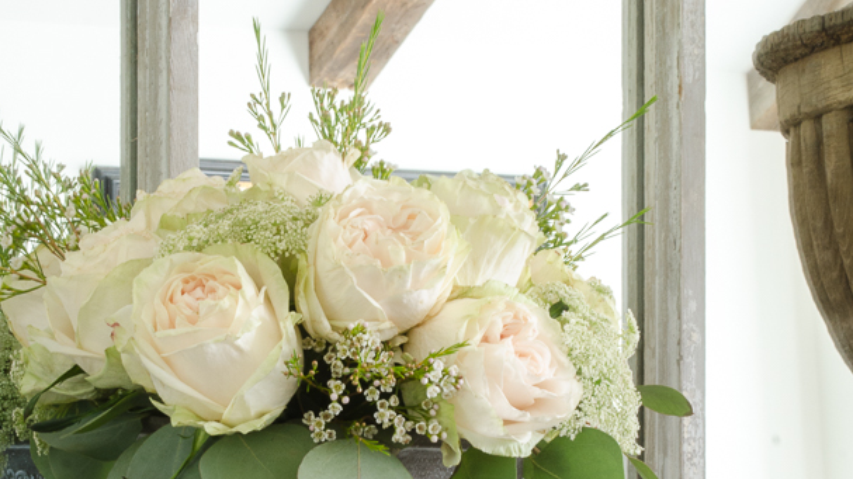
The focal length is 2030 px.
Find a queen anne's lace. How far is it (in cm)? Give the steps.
Position in the image: (597, 361)
Edge pixels: (576, 283), (627, 454)
Size in the image = √((627 - 576)² + (454 - 283)²) = 178 px
Actual size ≈ 9.7 cm
Distance from the camera = focal length · actual size / size in the image = 2030 · 9.7 / 178 = 110.6 cm
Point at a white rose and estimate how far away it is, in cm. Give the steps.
Position in the image: (214, 339)
Edge pixels: (190, 254), (239, 430)
Size in the image = √((239 - 190)² + (430 - 254)²) = 183 px
Actual size ≈ 9.1 cm
Distance from the camera = focal length · actual size / size in the image = 2030 · 9.1 / 183 = 100.9 cm
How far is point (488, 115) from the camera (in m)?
1.40
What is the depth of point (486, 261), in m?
1.06
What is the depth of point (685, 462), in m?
1.43
